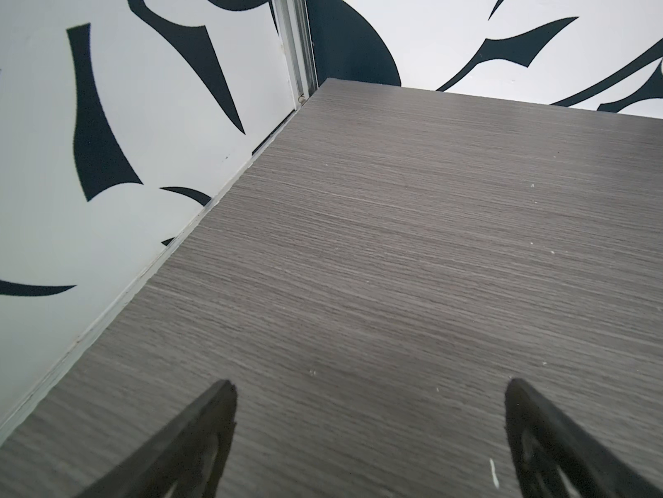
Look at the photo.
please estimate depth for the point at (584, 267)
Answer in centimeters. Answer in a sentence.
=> In this image, the depth of the point at (584, 267) is roughly 18.6 cm.
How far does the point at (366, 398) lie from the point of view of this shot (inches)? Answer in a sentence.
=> The point at (366, 398) is at a depth of 6.0 in.
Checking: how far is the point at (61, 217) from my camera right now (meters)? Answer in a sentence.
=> From the lens, the point at (61, 217) is about 0.220 m away.
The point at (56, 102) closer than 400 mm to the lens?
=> Yep.
